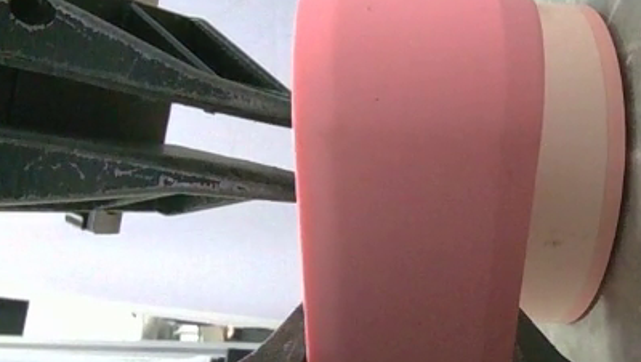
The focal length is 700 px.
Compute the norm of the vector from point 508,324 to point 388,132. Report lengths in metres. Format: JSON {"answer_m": 0.034}
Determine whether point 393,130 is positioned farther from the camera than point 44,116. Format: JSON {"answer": false}
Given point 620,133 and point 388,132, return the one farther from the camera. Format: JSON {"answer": "point 620,133"}
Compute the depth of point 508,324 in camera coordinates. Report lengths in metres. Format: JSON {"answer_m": 0.094}
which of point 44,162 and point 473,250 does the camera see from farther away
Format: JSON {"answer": "point 44,162"}
